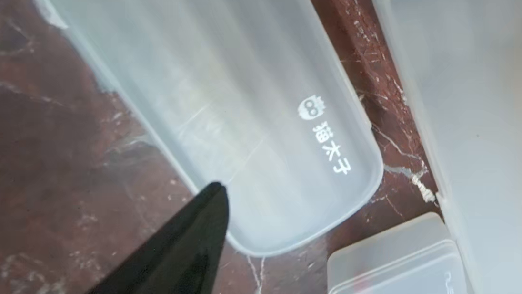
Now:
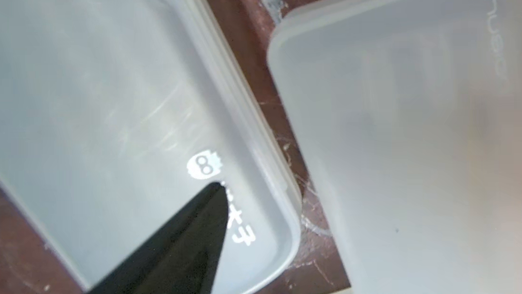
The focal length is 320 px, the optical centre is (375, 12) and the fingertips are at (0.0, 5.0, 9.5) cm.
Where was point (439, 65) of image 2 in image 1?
[503, 5]
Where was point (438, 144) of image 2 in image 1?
[505, 72]
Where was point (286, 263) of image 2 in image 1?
[371, 193]
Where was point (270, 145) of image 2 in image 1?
[353, 94]
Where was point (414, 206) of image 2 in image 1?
[487, 123]
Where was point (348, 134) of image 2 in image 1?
[437, 65]
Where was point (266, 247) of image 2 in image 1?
[357, 178]
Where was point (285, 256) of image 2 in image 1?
[372, 185]
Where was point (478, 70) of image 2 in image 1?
out of view
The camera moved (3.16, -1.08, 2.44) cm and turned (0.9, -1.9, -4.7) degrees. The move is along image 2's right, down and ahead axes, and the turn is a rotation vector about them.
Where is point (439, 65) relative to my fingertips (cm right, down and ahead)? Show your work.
Match in image 1: (503, 5)
Lens distortion: small
Without the rotation = (503, 5) rotated by (-0.9, 1.9, 4.7) degrees = (515, 21)
Parallax in x = 515 - 439 = 76 px
Pixels from centre = 515 - 375 = 140 px
Depth = (focal length × move right - pixels from centre × move ahead) / parallax = (320 × 3.16 - 140 × 2.44) / 76 = (1011.2 - 341.6) / 76 = 669.6 / 76 = 8.8 cm
Right of the camera = (x - centre x) × depth / focal length = (439 - 375) × 8.8 / 320 = 1.8 cm
Down from the camera = (y - centre y) × depth / focal length = (65 - 12) × 8.8 / 320 = 1.5 cm
From the fingertips = (right, down, depth) - fingertips = (1.8, 1.5, 8.8) - (0.0, 5.0, 9.5) = (1.8, -3.5, -0.7) cm
Is that point where the fingertips would close? no
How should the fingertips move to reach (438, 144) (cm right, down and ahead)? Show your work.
Match in image 1: (505, 72)
Lens distortion: small
Without the rotation = (505, 72) rotated by (-0.9, 1.9, 4.7) degrees = (512, 89)
Parallax in x = 512 - 438 = 74 px
Pixels from centre = 512 - 375 = 137 px
Depth = (focal length × move right - pixels from centre × move ahead) / parallax = (320 × 3.16 - 137 × 2.44) / 74 = (1011.2 - 334.28) / 74 = 676.92 / 74 = 9.1 cm
Right of the camera ≈ 1.8 cm
Down from the camera ≈ 3.5 cm
From the fingertips = (right, down, depth) - fingertips = (1.8, 3.5, 9.1) - (0.0, 5.0, 9.5) = (1.8, -1.5, -0.4) cm
Is that point where the fingertips would close? maybe
